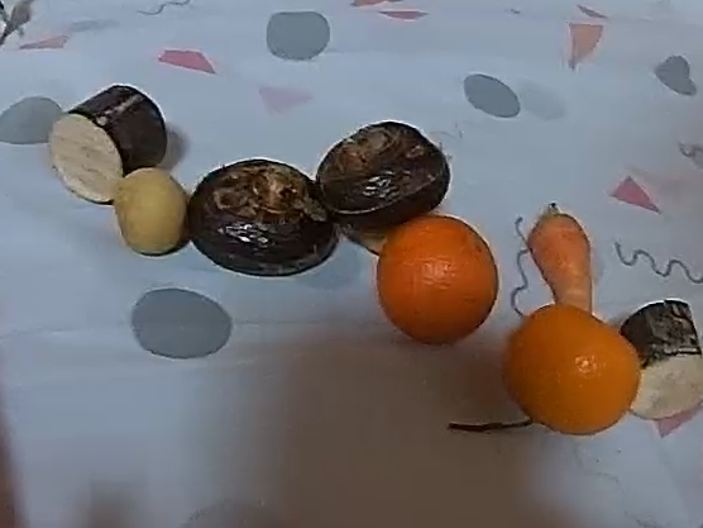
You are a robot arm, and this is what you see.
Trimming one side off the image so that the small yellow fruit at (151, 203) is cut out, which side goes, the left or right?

left

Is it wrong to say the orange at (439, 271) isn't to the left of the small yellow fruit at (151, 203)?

no

